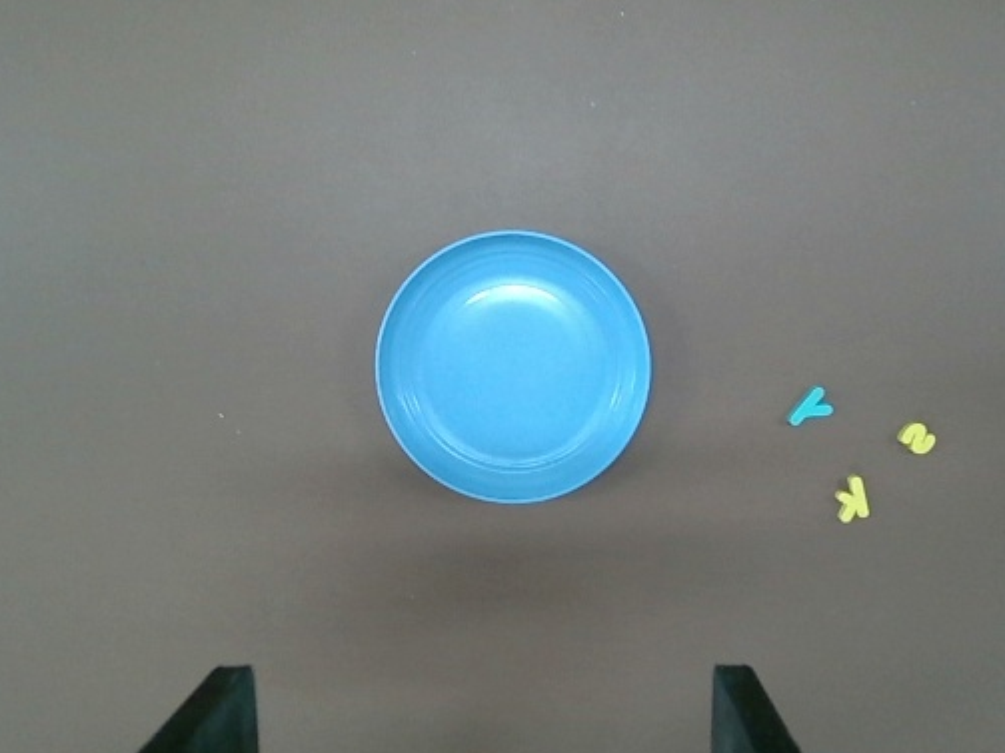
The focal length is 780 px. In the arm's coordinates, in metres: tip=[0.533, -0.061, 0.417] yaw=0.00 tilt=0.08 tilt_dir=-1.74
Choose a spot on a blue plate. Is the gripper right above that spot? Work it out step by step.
Blue plate: pixel (514, 342)
Where the gripper would land: (530, 378)
Gap right in the image ≈ -0.011 m
Gap up in the image ≈ 0.026 m
Image right, in the arm's axes = (cos(yaw), sin(yaw)) = (cos(0.00), sin(0.00)) = (1.000, 0.000)
Image up, in the arm's axes = (-sin(yaw), cos(yaw)) = (0.000, 1.000)
Move = gap right · image right + gap up · image up = -0.011 · (1.000, 0.000) + 0.026 · (0.000, 1.000) = (-0.011, 0.026) m
New position = tip + move = (0.533, -0.061) + (-0.011, 0.026) = (0.522, -0.035) m
Length of the move = √((-0.011)² + 0.026²) = 0.028 m
Lined up (within 0.02 m)? 0.028 ≥ 0.02, so no
